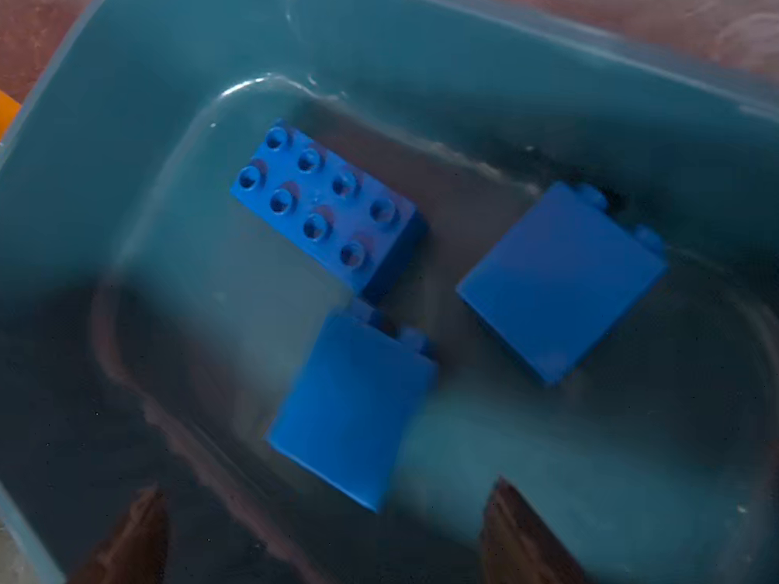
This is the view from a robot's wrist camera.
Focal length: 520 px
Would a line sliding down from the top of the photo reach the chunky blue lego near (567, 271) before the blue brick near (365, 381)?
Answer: yes
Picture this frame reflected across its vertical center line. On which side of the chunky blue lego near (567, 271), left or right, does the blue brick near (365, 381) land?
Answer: right
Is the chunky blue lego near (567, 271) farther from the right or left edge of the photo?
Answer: left
